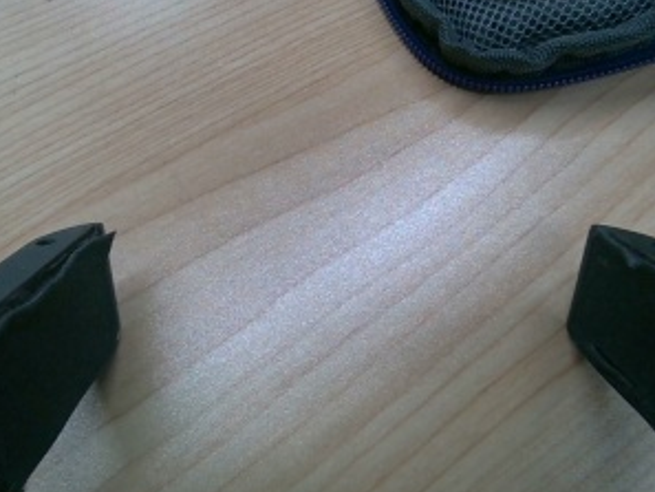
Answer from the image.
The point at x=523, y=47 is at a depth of 113 millimetres.
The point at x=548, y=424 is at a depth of 92 millimetres.
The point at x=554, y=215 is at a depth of 110 millimetres.
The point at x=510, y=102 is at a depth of 123 millimetres.
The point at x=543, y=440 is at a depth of 91 millimetres.
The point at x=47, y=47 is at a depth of 125 millimetres.
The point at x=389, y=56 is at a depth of 128 millimetres.
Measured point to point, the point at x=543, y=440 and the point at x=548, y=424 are 3 millimetres apart.
